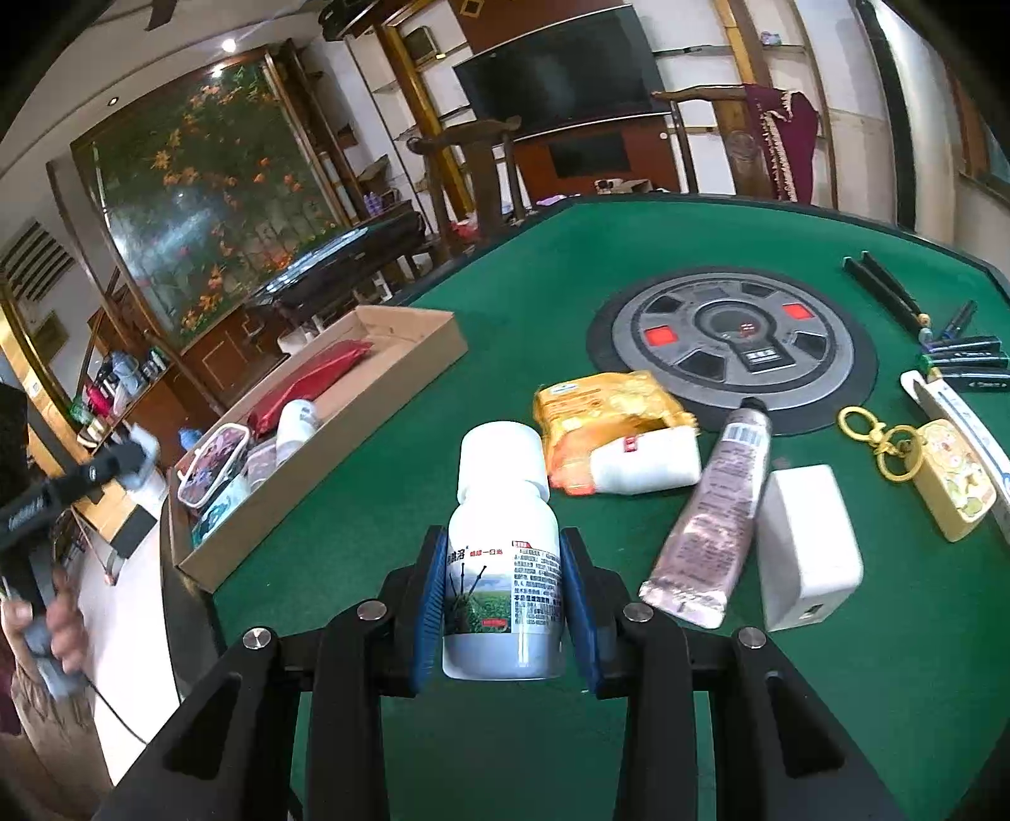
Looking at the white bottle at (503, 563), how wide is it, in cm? 3.1
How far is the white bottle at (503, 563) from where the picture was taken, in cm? 9.8
